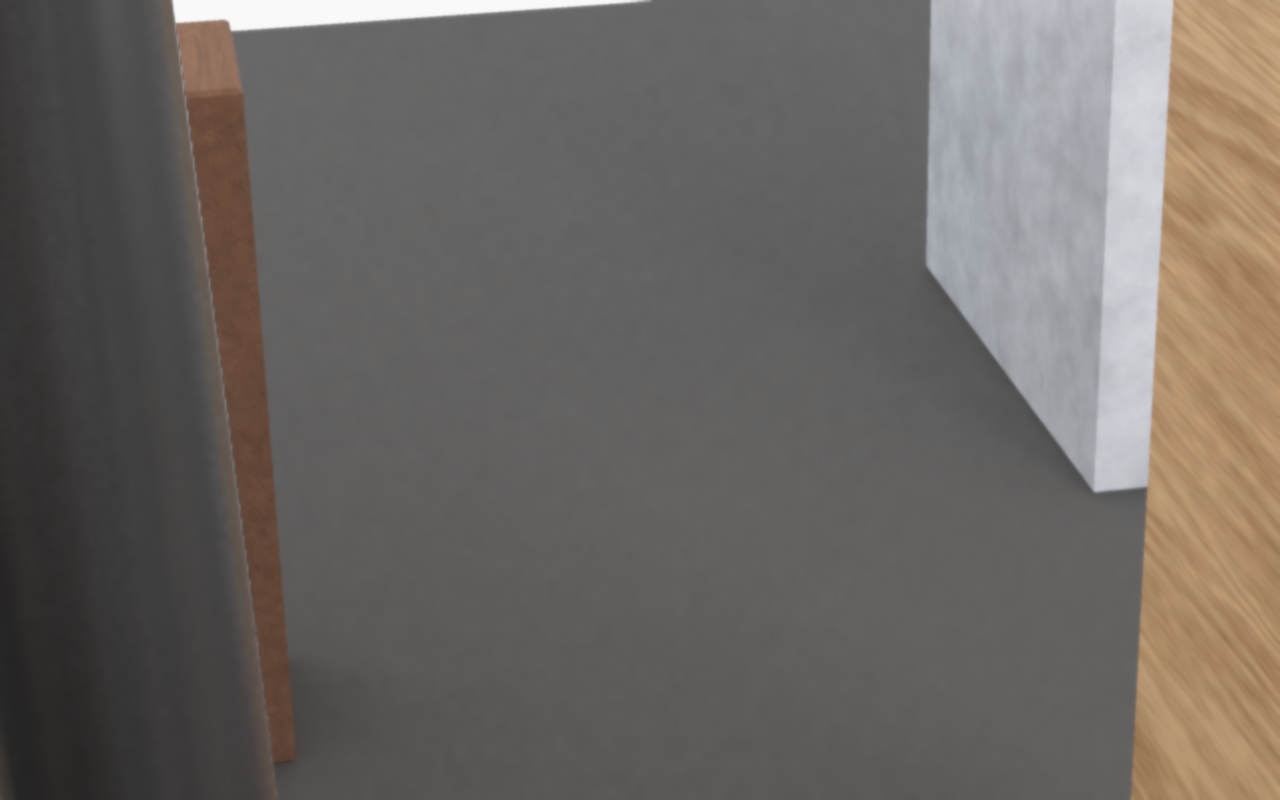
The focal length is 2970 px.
depth to the surface at [296, 145] - 13.4ft
viewer distance to the surface at [1051, 797] - 8.2ft
the surface at [165, 559] camera range - 1.6ft
the surface at [328, 302] z-depth - 11.7ft
the surface at [867, 153] distance from lens - 13.1ft
depth to the surface at [19, 17] - 1.5ft
